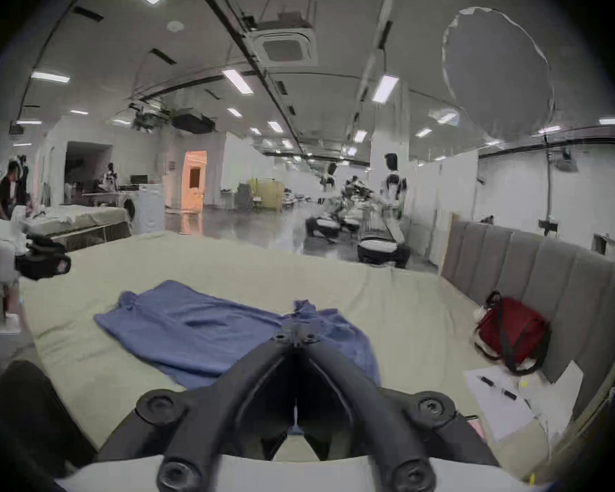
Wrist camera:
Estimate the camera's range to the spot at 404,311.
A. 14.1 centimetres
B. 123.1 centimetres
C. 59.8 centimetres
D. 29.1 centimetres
C.
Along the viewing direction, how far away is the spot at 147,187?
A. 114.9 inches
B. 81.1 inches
B.
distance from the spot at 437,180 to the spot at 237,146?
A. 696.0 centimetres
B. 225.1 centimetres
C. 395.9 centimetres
A.
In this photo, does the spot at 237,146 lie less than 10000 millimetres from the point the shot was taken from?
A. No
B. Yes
B.
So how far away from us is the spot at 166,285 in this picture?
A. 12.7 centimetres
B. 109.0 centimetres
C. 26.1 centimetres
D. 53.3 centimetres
D.
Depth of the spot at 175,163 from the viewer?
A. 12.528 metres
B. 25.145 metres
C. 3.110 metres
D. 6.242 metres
D.
